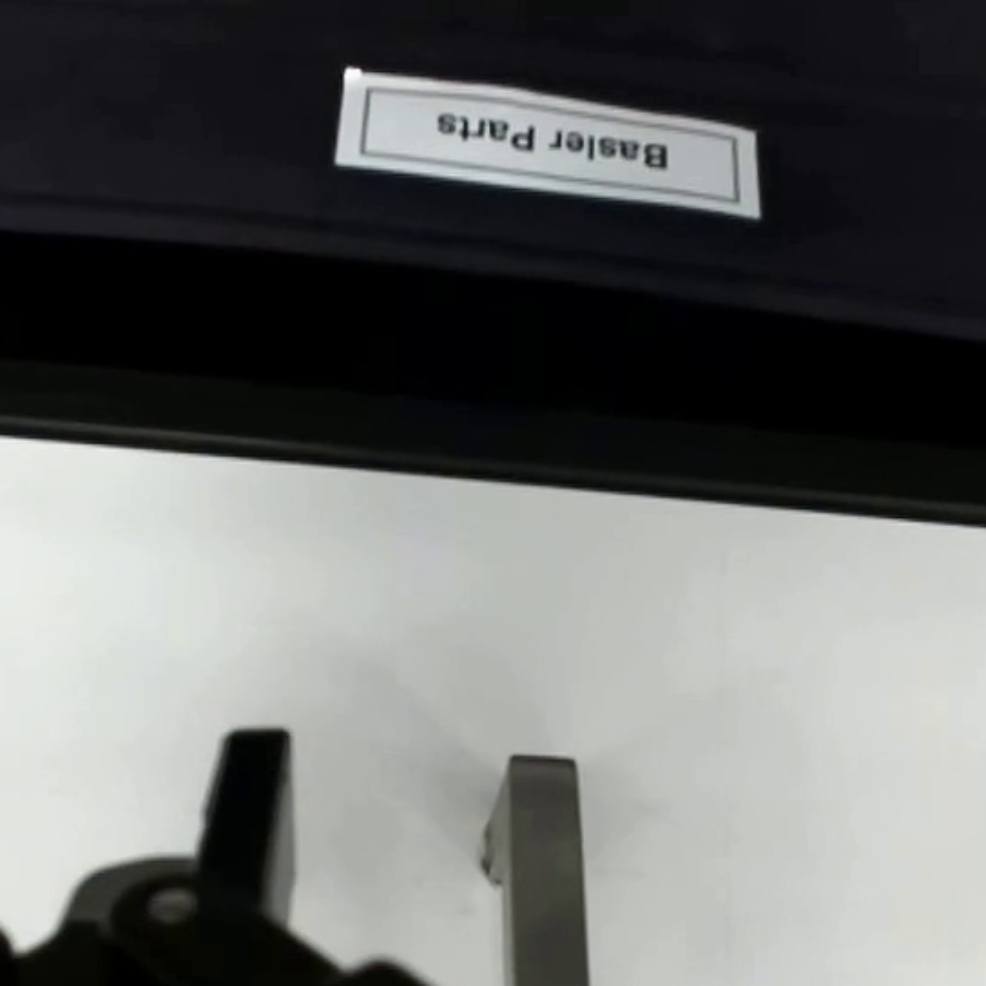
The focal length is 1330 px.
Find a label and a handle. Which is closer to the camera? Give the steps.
Label: at (546, 144), depth ≈ 28.2 cm
Handle: at (546, 910), depth ≈ 20.7 cm
Depths: 20.7 < 28.2
Closer: handle
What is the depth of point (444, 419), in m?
0.285
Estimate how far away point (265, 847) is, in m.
0.128
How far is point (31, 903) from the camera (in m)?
0.236
